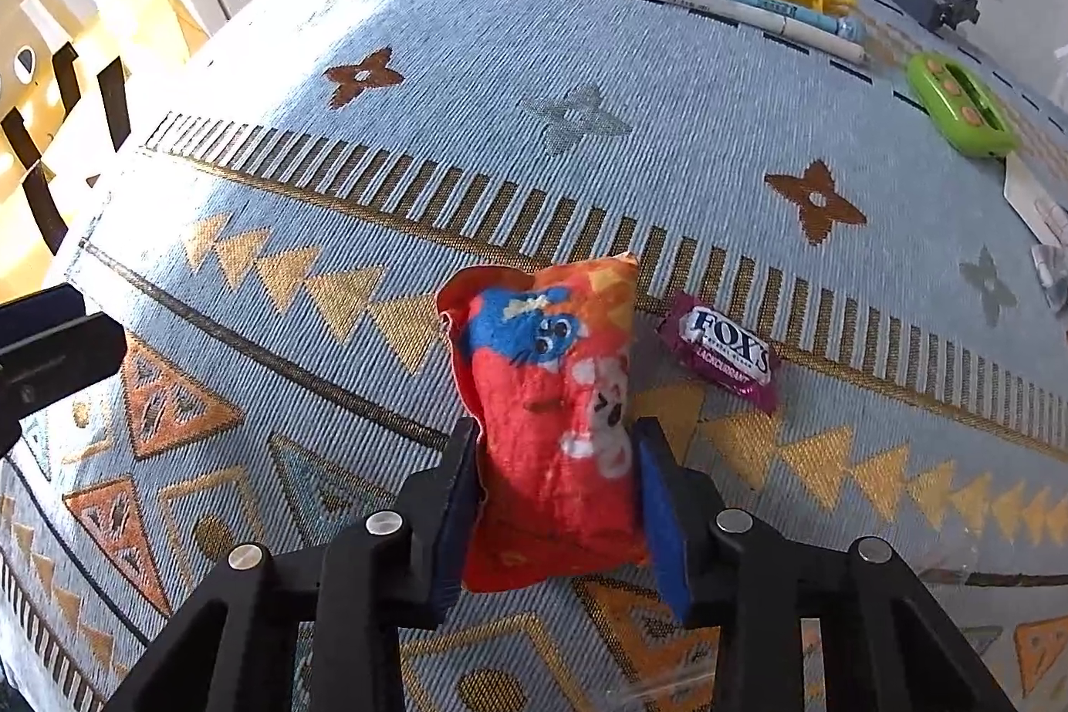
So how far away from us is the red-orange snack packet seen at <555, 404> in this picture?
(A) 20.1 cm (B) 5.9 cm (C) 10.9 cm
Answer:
(C)
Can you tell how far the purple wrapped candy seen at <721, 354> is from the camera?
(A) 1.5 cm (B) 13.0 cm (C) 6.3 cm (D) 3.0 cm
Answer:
(B)
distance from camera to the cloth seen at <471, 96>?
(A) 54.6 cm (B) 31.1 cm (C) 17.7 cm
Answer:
(C)
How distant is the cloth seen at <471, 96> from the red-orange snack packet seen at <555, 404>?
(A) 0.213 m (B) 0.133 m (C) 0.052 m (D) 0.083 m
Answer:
(B)
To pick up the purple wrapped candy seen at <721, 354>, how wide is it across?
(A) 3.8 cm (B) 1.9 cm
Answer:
(B)
